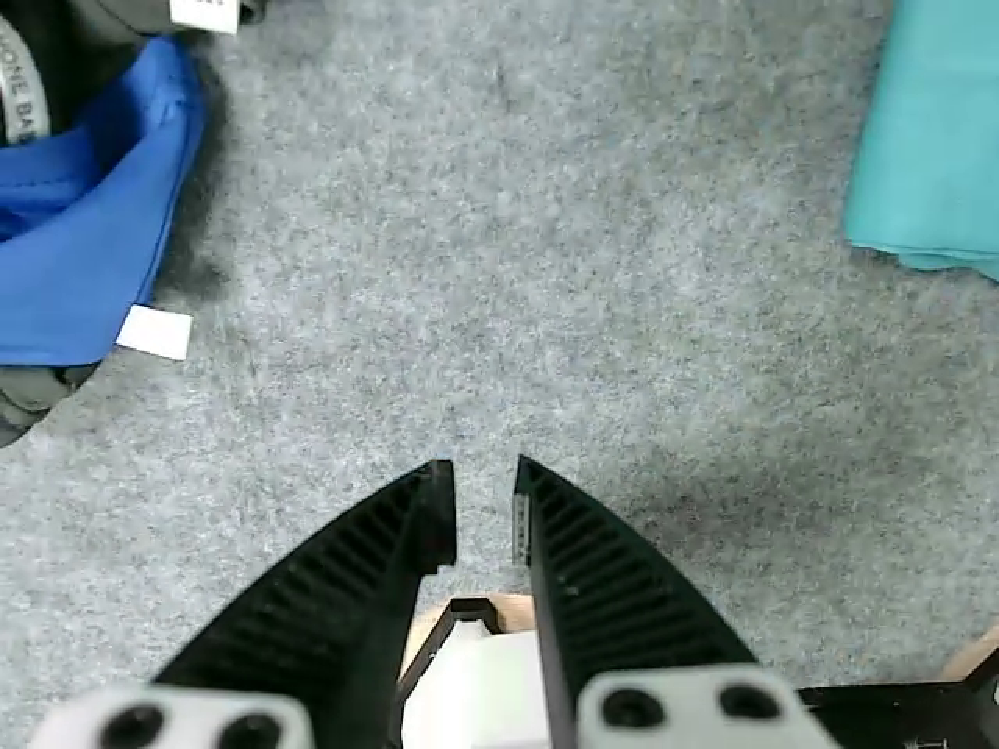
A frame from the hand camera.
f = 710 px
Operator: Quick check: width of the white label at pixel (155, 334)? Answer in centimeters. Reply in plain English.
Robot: Looks like 1.8 cm.
